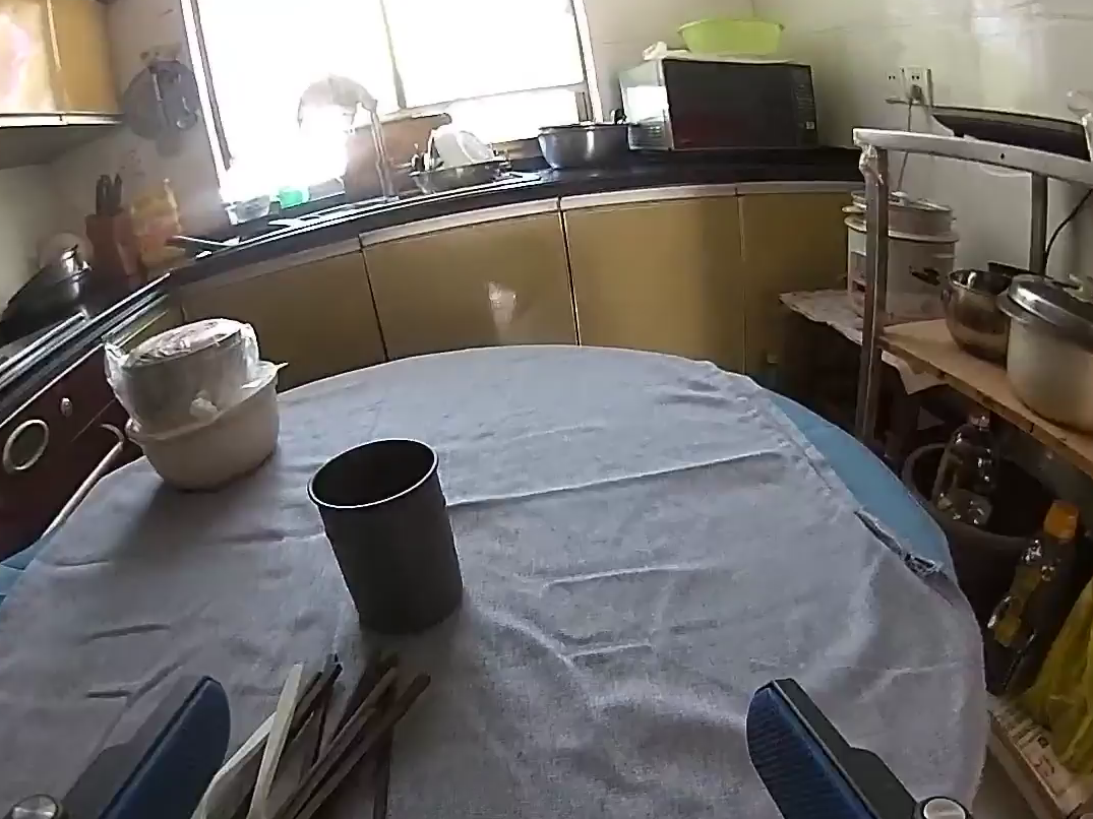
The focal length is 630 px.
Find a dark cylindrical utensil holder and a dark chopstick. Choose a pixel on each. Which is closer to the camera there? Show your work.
Dark cylindrical utensil holder: at (390, 588), depth ≈ 36.8 cm
Dark chopstick: at (384, 749), depth ≈ 31.0 cm
Comparison: 31.0 < 36.8
Closer: dark chopstick
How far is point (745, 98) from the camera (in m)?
1.21
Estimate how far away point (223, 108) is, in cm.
150.7
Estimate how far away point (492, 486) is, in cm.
51.6
